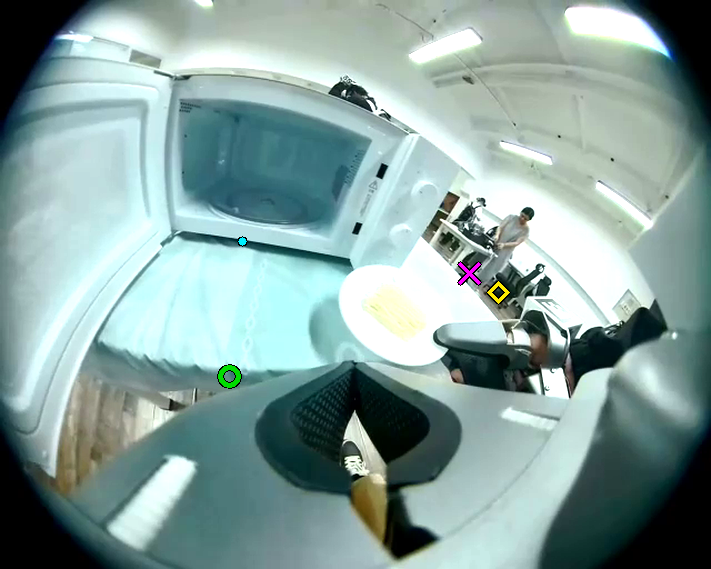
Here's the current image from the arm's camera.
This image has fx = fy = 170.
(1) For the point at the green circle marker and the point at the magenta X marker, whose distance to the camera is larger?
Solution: the point at the magenta X marker
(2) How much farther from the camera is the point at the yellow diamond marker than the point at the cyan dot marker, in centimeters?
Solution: about 263.7 cm
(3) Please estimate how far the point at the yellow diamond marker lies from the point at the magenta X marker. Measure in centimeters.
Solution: about 141.4 cm
